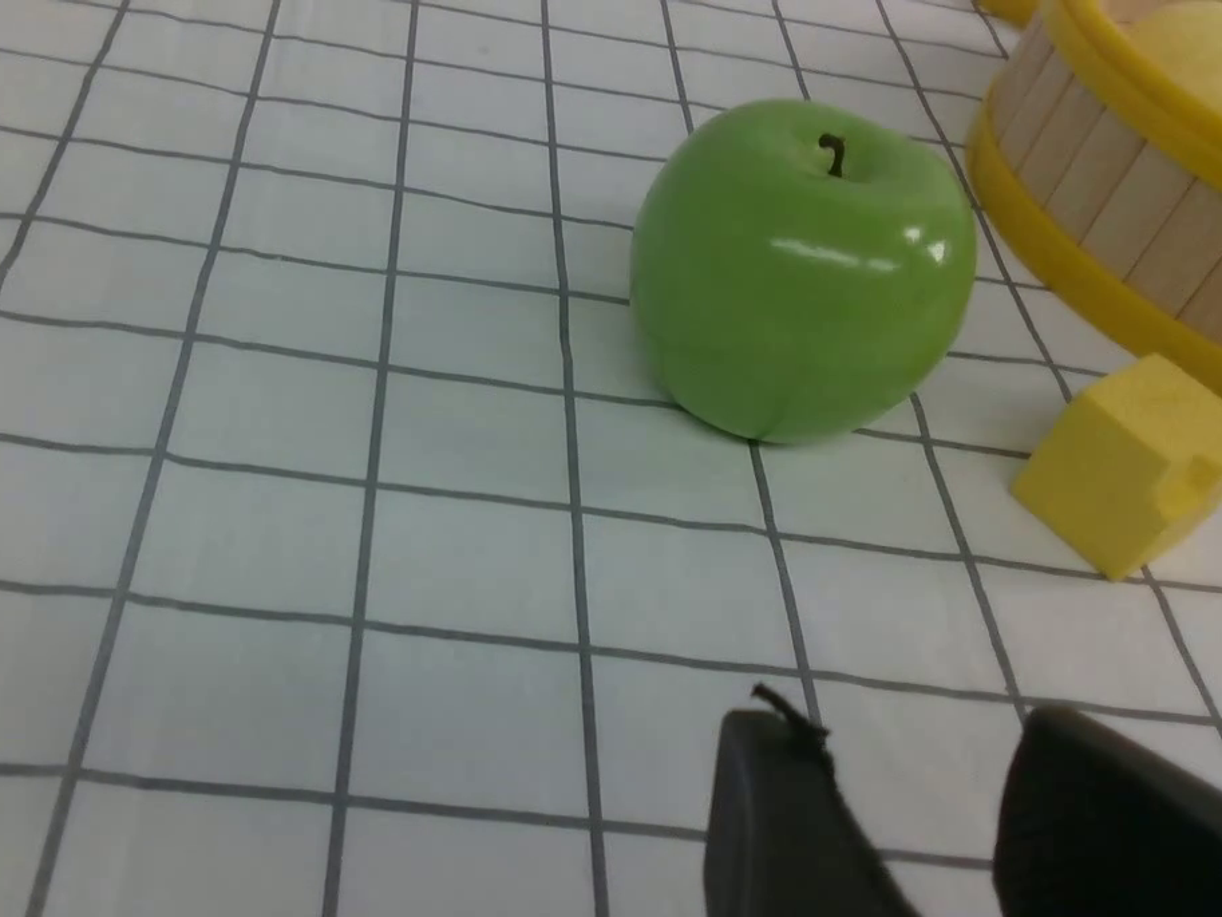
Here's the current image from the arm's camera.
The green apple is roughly 0.077 m across.
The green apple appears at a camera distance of 0.262 m.
